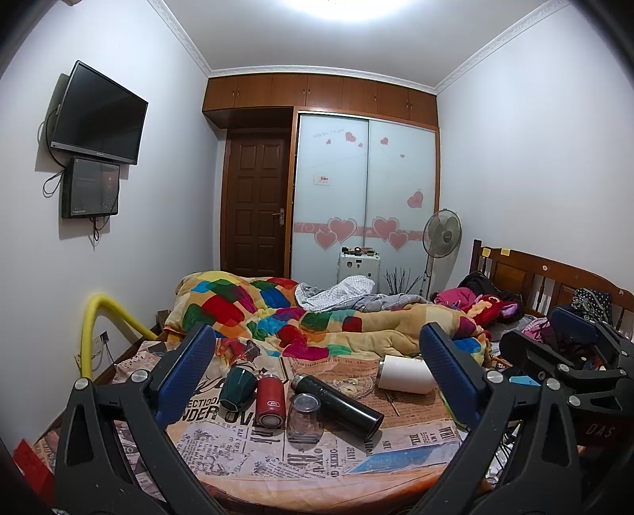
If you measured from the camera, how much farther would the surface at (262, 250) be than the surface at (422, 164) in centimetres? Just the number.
70

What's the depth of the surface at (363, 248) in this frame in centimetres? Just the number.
225

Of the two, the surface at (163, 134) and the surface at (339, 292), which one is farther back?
surface at (163, 134)

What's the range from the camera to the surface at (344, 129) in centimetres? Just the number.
220

